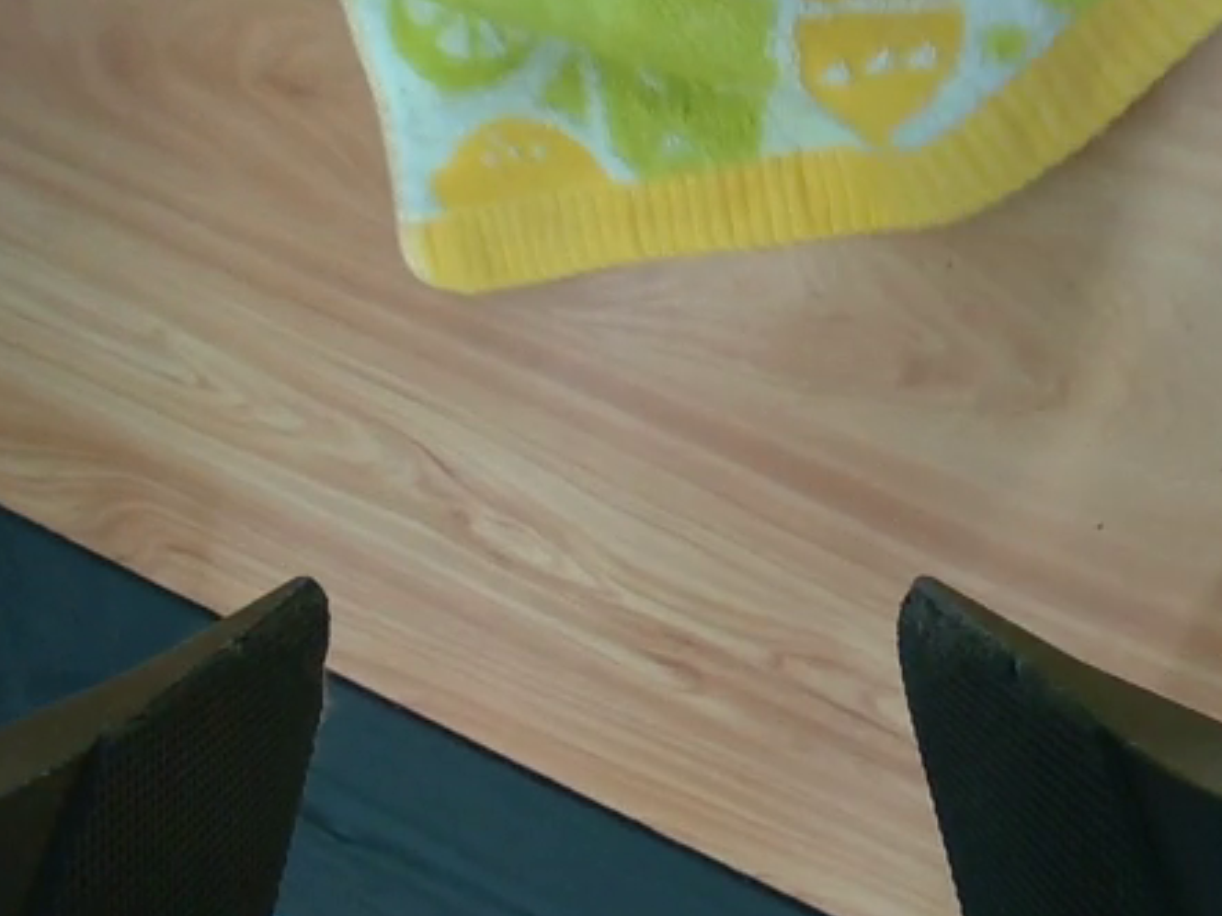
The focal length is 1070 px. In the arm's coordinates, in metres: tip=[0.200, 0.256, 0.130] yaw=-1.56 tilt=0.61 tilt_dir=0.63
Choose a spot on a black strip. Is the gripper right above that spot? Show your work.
Black strip: at (580, 898)
Going straight down, the gripper lands at: (797, 378)
Offset right in the image ≈ -0.058 m
Offset up in the image ≈ -0.175 m
Image right, in the arm's axes = (cos(yaw), sin(yaw)) = (cos(-1.56), sin(-1.56)) = (0.011, -1.000)
Image up, in the arm's axes = (-sin(yaw), cos(yaw)) = (1.000, 0.011)
Move = offset right × image right + offset up × image up = -0.058 × (0.011, -1.000) + (-0.175) × (1.000, 0.011) = (-0.176, 0.056) m
Target = tip + move = (0.200, 0.256) + (-0.176, 0.056) = (0.024, 0.312) m
Distance to move = √((-0.176)² + 0.056²) = 0.185 m
Lined up (within 0.02 m)? 0.185 ≥ 0.02, so no
